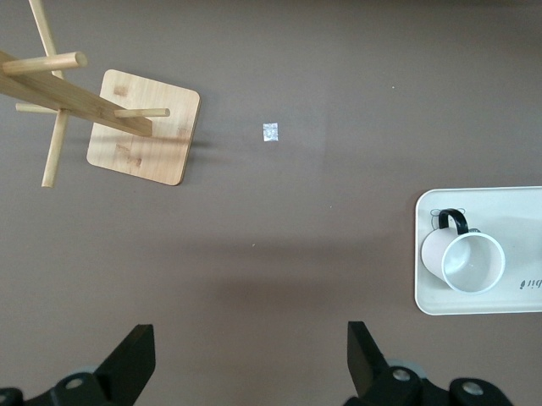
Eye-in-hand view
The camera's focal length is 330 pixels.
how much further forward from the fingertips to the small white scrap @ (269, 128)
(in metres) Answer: 0.398 metres.
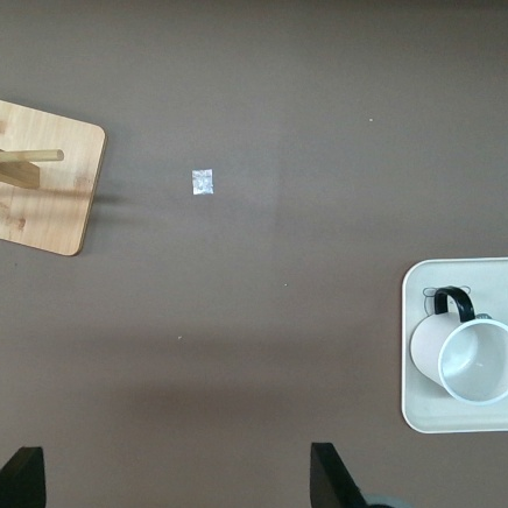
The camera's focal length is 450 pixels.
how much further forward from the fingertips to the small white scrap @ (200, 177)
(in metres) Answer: 0.399 metres.
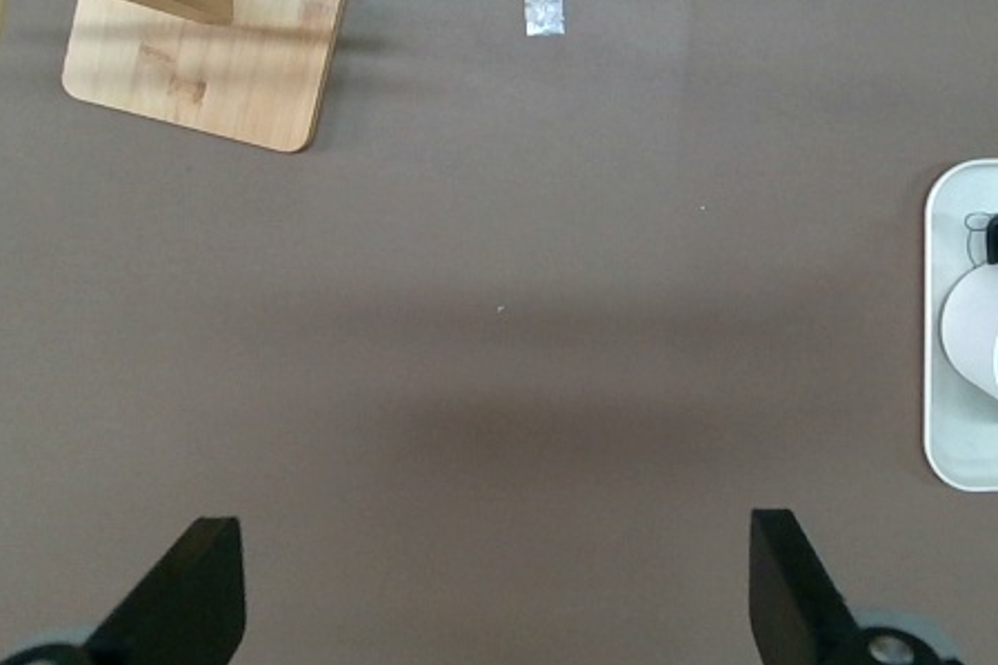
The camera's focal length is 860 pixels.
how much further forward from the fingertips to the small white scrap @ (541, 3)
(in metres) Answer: 0.399 metres.
